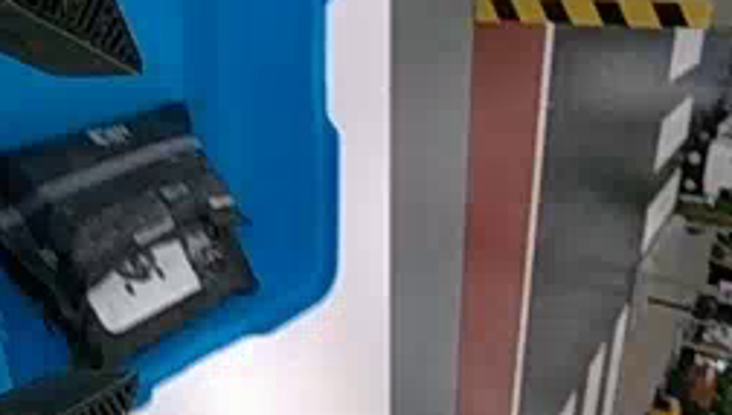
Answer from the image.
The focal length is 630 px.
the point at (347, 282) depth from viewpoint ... 23.6 inches
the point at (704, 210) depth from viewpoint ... 338.1 inches
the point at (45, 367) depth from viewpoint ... 12.1 inches
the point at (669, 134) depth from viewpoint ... 279.0 inches
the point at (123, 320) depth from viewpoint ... 12.8 inches
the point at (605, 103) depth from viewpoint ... 176.0 inches
